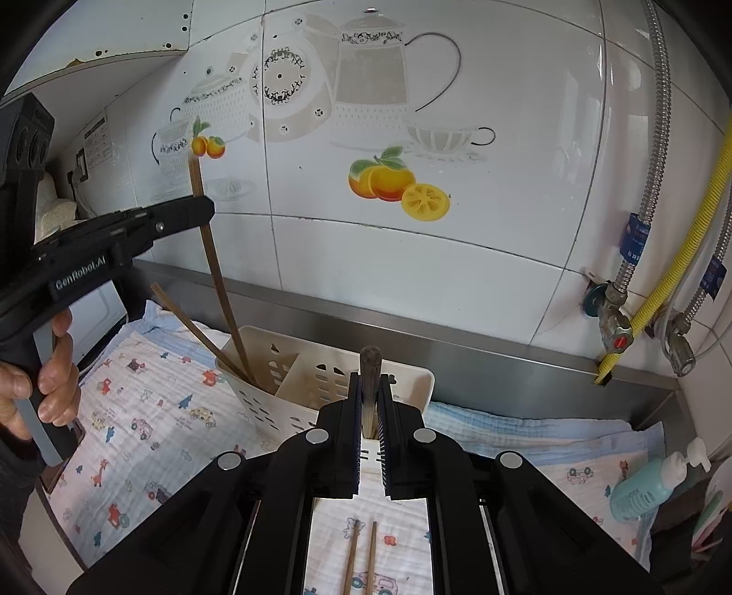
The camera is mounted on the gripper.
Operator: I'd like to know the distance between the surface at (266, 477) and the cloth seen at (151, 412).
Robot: 413 millimeters
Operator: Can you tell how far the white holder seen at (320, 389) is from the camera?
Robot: 295 millimeters
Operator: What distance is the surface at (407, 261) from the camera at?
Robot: 291 millimeters
